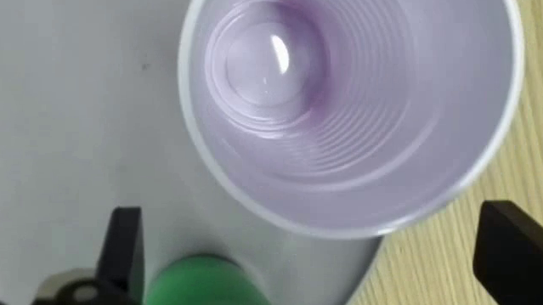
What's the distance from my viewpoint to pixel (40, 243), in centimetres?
about 27.8 cm

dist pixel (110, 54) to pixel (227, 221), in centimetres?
about 9.4 cm

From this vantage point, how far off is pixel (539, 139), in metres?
about 0.318 m

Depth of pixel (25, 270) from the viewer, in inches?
about 11.0 in

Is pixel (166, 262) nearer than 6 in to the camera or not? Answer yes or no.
no

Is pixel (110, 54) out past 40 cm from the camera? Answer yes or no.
no

